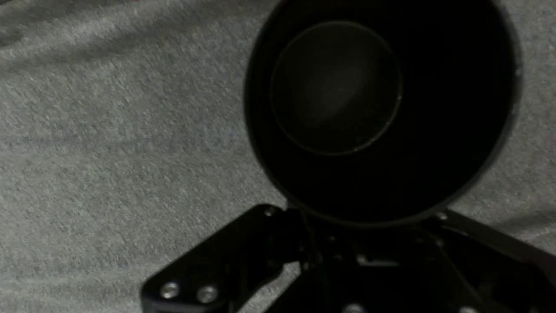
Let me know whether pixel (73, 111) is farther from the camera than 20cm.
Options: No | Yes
Yes

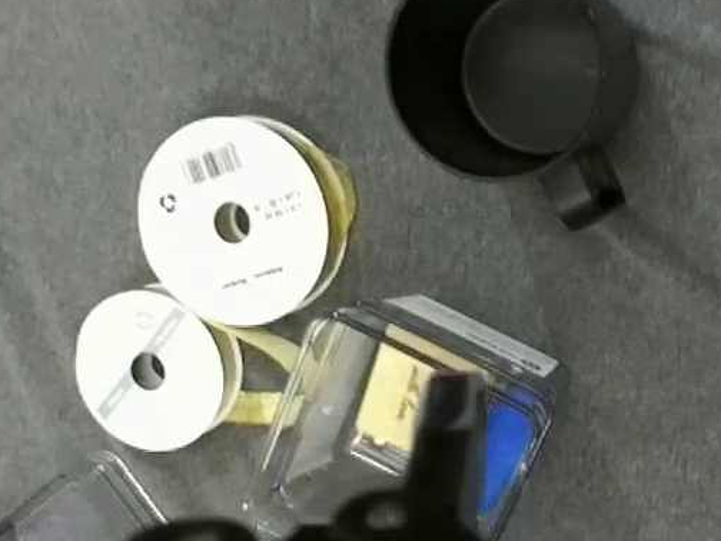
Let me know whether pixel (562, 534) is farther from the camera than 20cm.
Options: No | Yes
Yes

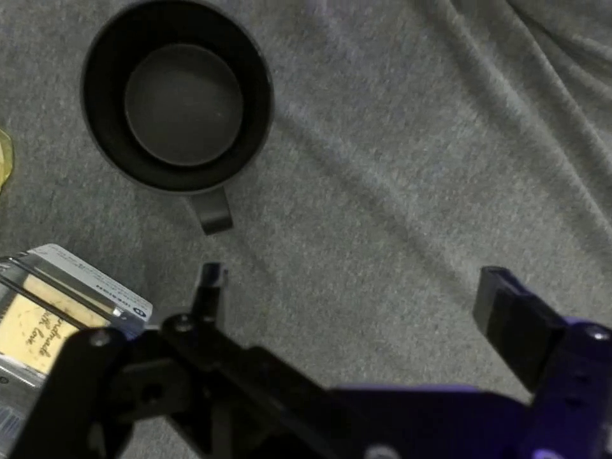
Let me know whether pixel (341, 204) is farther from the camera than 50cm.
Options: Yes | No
No

